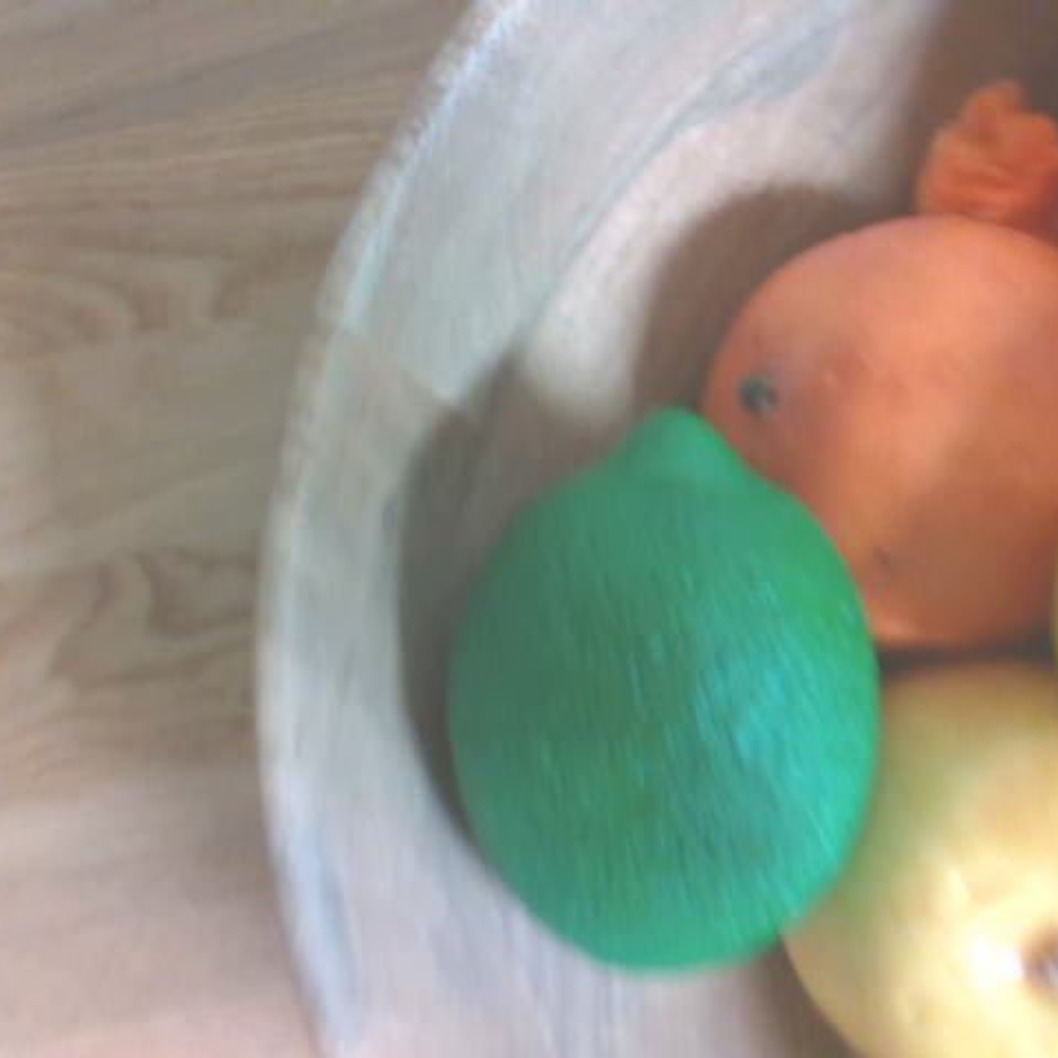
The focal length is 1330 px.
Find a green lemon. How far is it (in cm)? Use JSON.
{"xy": [664, 693], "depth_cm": 19.2}
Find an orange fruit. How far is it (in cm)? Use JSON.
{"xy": [942, 419], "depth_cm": 21.2}
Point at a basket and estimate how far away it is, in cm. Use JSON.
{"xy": [353, 660], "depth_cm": 20.3}
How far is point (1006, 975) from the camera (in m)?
0.194
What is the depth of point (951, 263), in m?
0.221
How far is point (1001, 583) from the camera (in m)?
0.212
